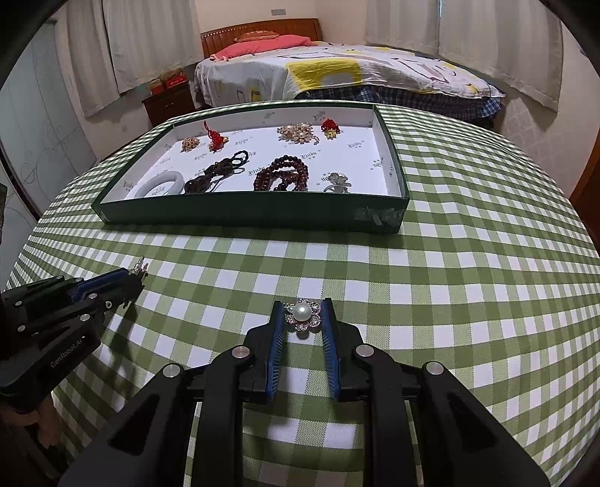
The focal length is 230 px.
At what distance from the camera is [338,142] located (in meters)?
0.254

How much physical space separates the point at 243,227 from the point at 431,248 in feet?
0.483

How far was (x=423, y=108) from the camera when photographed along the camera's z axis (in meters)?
0.667

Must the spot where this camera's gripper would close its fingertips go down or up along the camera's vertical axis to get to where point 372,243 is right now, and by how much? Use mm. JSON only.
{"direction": "up", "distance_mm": 42}

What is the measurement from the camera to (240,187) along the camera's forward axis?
21.2 cm

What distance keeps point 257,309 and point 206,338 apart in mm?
38

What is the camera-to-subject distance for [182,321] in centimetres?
13.3

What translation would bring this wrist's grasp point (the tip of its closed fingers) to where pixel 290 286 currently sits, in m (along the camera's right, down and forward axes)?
(-0.010, -0.014, 0.016)

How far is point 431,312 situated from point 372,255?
5.6 centimetres

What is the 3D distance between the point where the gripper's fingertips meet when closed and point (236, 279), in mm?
54

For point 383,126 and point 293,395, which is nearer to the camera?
point 293,395

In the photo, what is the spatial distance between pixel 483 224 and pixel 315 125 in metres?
0.249

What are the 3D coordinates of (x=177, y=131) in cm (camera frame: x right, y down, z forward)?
(-21.9, -20.8, 31.7)

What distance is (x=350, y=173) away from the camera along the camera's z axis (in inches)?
8.34

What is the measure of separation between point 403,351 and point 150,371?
0.159 metres

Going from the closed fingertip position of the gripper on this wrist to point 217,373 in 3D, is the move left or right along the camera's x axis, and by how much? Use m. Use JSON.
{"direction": "left", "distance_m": 0.029}

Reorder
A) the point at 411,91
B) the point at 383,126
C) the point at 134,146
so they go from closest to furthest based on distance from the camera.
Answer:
the point at 383,126 → the point at 134,146 → the point at 411,91

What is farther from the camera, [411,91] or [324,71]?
[411,91]

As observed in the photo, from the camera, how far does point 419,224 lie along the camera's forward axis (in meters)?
0.168

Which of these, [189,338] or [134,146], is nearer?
[189,338]

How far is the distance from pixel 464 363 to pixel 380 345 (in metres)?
0.058

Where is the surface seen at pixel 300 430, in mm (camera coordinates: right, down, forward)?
(-1, 92, 91)

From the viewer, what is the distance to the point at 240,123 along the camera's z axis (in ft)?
0.992

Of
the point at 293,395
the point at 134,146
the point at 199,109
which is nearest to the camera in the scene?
the point at 293,395

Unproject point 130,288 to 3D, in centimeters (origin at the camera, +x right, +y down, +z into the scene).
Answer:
(-13.1, 2.9, 13.6)

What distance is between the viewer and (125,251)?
0.178 metres

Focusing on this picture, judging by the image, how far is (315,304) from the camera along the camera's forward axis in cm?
13.4
